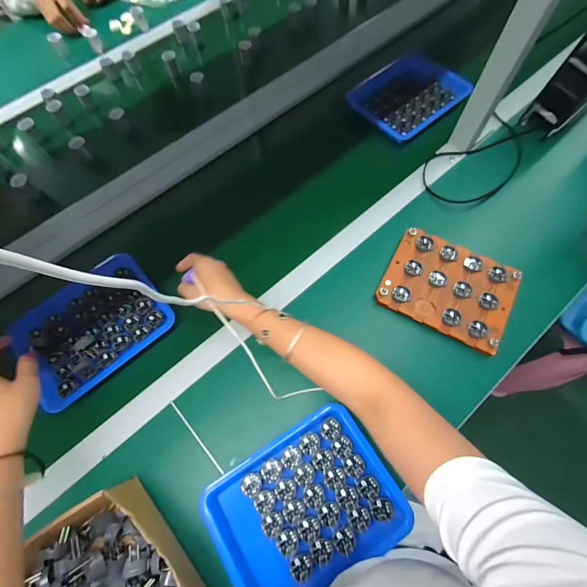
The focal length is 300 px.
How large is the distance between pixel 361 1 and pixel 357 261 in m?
0.802

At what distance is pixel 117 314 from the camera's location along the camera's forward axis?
1.601ft

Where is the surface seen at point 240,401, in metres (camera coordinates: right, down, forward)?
(-0.078, 0.165, 0.438)

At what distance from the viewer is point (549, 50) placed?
0.677 metres

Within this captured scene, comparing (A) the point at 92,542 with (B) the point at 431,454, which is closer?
(B) the point at 431,454

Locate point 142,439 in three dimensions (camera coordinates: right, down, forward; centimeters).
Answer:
(-21.0, 20.8, 40.7)

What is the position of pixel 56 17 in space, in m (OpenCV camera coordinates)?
(-0.536, -0.620, 0.742)

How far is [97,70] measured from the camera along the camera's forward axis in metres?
0.715

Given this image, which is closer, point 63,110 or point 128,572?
point 128,572

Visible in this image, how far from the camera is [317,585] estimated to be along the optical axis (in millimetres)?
315

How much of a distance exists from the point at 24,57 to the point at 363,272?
1.085 metres

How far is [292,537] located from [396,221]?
1.617ft

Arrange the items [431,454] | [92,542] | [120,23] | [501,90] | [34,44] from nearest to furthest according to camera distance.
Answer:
[431,454]
[92,542]
[501,90]
[120,23]
[34,44]

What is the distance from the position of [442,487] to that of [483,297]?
0.340 m

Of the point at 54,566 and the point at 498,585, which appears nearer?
the point at 498,585

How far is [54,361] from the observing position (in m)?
0.459

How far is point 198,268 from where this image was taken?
39.4 centimetres

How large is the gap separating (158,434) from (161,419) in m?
0.021

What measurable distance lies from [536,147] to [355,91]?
37.3 cm

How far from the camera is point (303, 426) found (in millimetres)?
392

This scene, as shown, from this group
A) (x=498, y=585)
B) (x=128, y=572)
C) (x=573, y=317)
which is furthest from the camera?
(x=573, y=317)

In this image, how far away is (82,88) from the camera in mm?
678

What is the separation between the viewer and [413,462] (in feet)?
0.803
